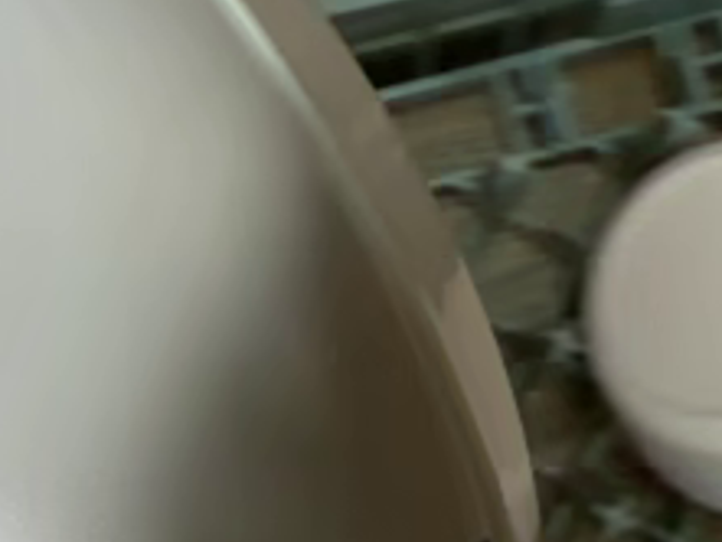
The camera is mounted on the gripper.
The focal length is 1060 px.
Q: Along the viewing direction, how far away is point (628, 347) (inches)? Reply in plain English.
A: Its depth is about 11.9 inches.
Q: Say whether point (648, 337) sits closer to the lens than point (710, 21) does.
A: Yes.
Q: Taking 30 inches as the threshold, is point (717, 226) beyond it from the camera?
A: No.
Q: What distance is point (658, 288) from the camera at (inches)? Reply in plain English.
A: 12.0 inches.
Q: Point (671, 514) closer than 9 inches to the lens?
A: No.
Q: Give me the depth of point (615, 462). Give it in inches. Reply in plain English.
A: Depth: 14.8 inches.
